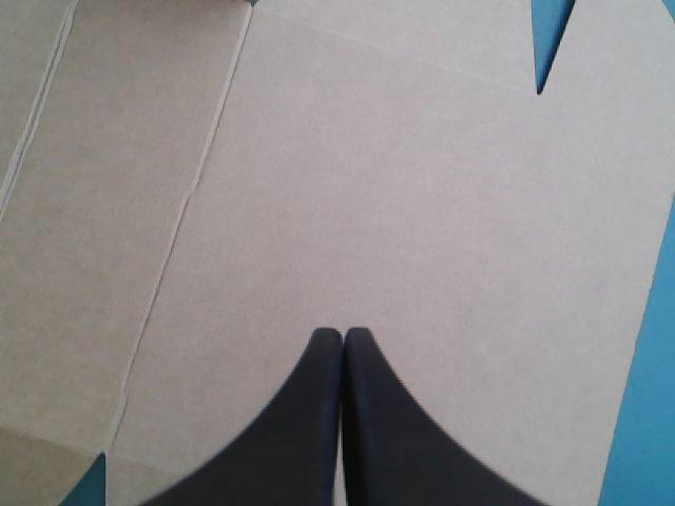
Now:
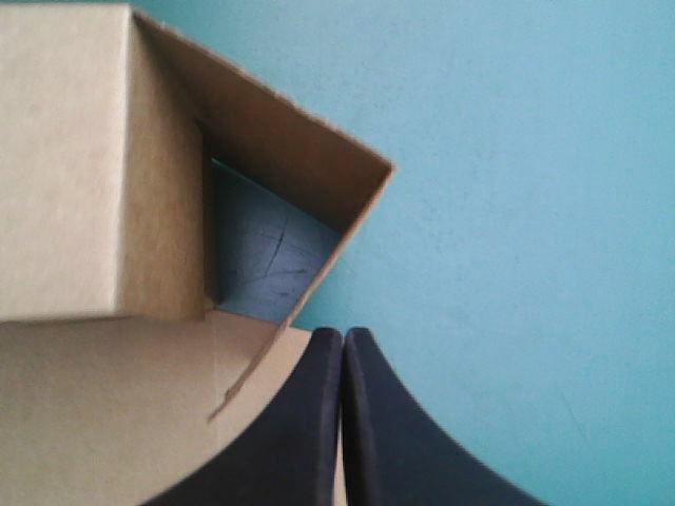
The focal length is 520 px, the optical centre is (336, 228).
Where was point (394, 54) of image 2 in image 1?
out of view
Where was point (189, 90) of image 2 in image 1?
out of view
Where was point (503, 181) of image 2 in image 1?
out of view
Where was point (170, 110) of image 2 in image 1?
out of view
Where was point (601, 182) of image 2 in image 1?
out of view
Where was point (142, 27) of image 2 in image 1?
out of view
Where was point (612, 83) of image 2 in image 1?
out of view
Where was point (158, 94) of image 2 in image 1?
out of view
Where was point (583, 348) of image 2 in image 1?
out of view
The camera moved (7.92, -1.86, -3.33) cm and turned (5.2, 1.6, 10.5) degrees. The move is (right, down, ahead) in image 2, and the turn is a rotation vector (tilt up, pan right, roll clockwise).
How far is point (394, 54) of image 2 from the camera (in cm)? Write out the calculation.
In image 1: out of view, so can't triangulate
Depth by eye ≈ 38.3 cm
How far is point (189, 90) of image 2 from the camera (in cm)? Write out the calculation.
In image 1: out of view, so can't triangulate
Depth by eye ≈ 23.0 cm
